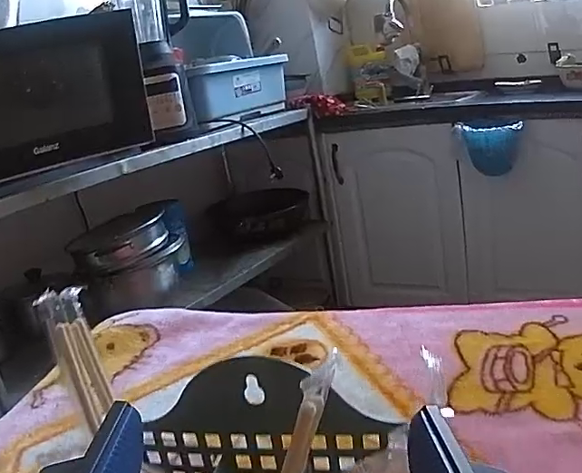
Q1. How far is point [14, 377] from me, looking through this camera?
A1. Close to 962 mm.

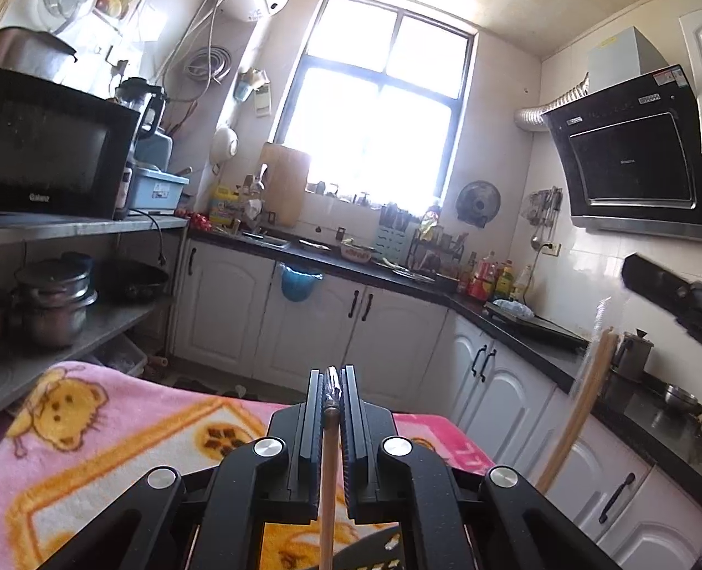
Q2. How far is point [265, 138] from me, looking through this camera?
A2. Close to 1889 mm.

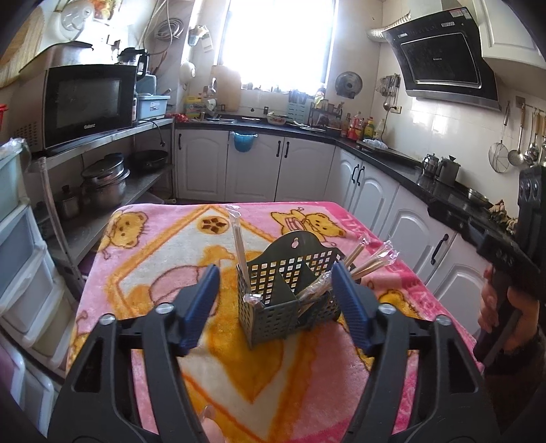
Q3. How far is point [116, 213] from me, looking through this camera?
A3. Close to 508 mm.

